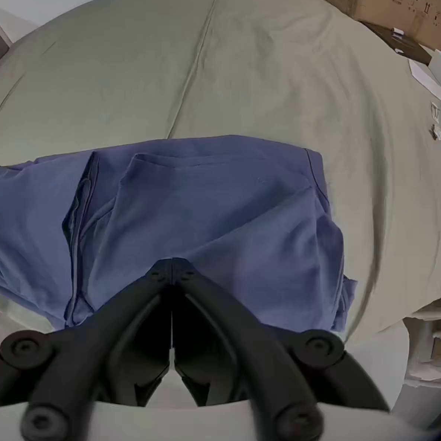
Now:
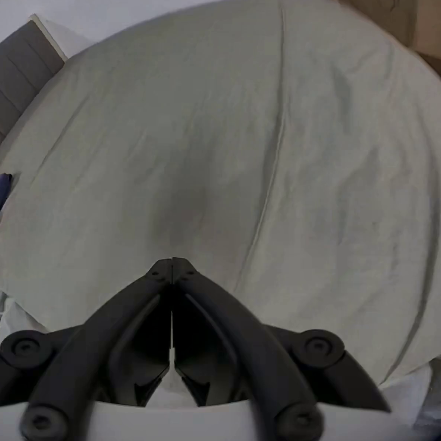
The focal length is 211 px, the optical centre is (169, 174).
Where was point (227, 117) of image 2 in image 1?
[140, 74]
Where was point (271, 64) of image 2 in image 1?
[194, 27]
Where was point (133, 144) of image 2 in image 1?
[54, 110]
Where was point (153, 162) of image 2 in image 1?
[68, 123]
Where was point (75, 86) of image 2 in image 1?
[14, 68]
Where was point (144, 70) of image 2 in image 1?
[76, 45]
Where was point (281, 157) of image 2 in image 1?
[188, 103]
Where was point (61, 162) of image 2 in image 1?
out of view
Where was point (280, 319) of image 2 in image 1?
hidden
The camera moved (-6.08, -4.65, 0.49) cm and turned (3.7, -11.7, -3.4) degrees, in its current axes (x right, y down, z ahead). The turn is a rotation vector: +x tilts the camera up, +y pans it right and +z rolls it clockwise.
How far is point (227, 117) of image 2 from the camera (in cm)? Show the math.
Same point in image 1: (140, 74)
Lens distortion: too large to triangulate
Estimated depth: about 30.7 cm
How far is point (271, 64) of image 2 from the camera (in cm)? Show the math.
Same point in image 1: (194, 27)
Lens distortion: too large to triangulate
Estimated depth: about 34.0 cm
